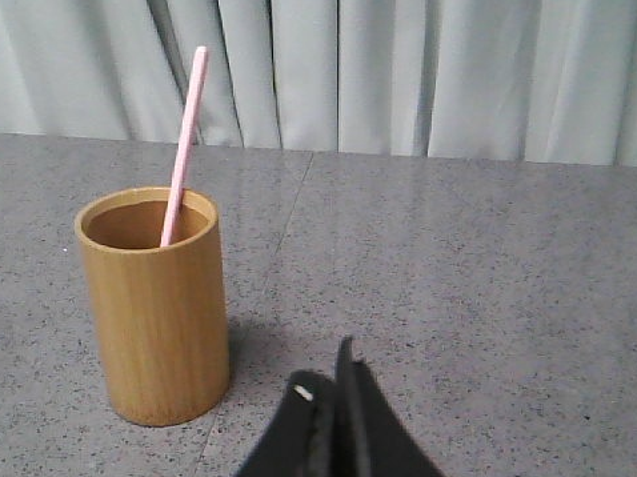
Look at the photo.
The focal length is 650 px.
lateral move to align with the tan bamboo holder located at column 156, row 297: Left 96 mm
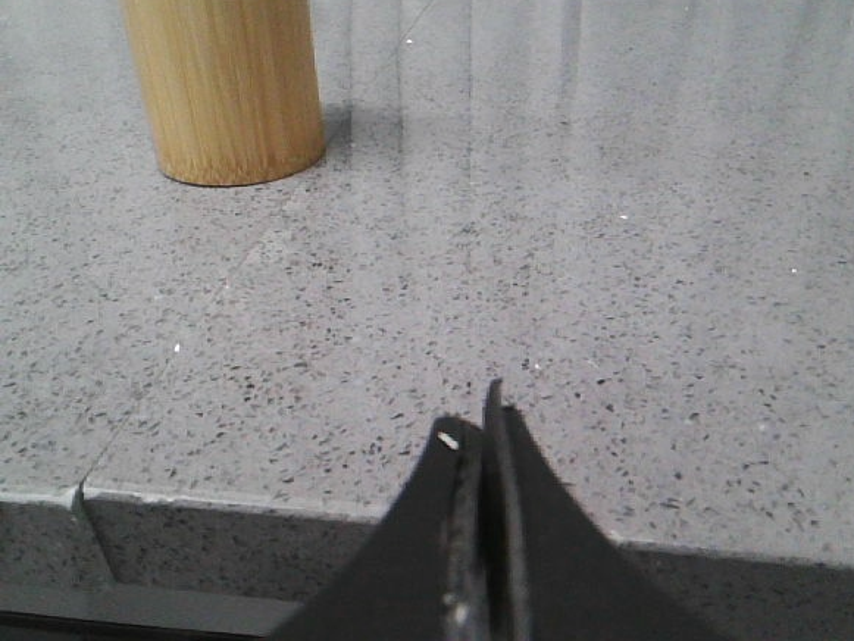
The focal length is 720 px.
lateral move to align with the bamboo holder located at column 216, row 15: Left 106 mm
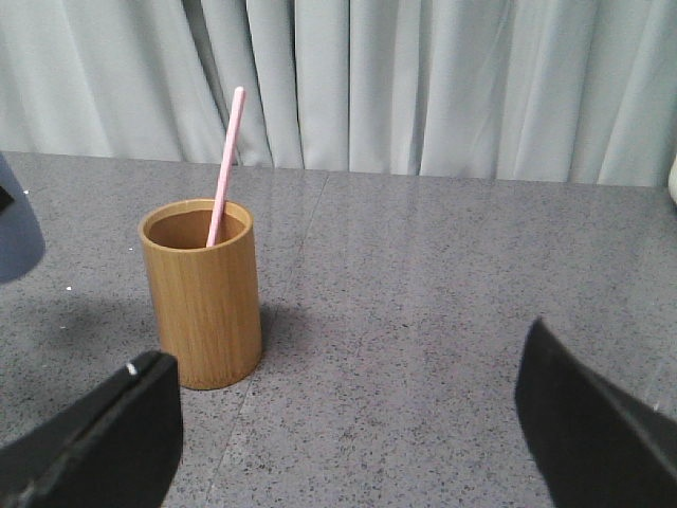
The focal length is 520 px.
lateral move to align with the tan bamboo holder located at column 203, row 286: Left 97 mm
